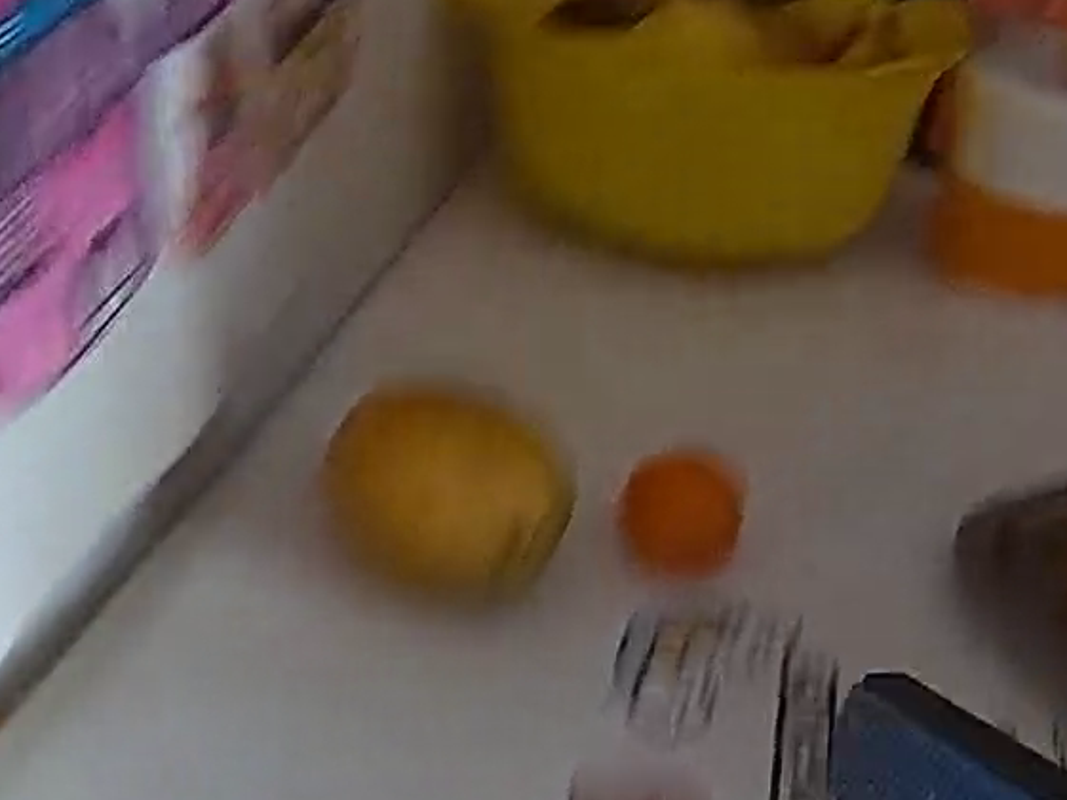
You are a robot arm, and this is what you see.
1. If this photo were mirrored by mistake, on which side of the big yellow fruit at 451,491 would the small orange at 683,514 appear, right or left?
left
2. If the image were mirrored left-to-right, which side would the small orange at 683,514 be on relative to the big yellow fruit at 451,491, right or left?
left
